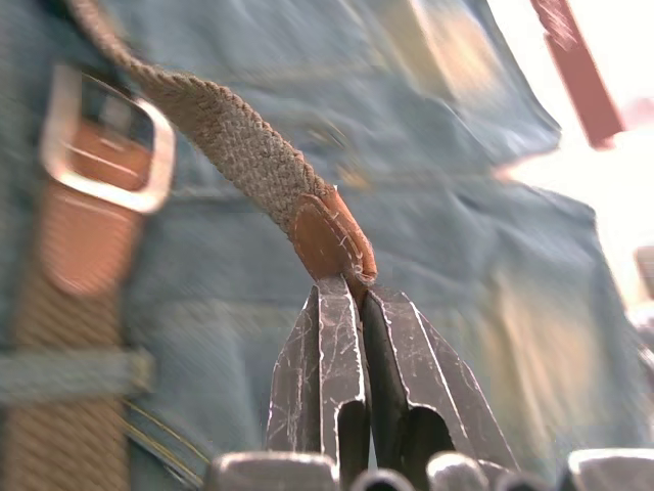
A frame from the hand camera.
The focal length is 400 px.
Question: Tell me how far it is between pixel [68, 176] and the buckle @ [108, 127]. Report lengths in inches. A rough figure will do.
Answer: Estimated: 1 inch.

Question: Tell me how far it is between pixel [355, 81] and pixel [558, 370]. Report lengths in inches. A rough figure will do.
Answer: Estimated: 10 inches.

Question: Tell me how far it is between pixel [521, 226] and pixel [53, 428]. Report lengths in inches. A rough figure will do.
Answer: Estimated: 12 inches.

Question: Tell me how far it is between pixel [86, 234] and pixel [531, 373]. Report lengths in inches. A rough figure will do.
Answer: Estimated: 11 inches.

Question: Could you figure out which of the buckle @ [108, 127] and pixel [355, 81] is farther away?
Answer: It's pixel [355, 81].

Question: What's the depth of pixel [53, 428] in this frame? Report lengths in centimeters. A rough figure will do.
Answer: Around 12 centimeters.

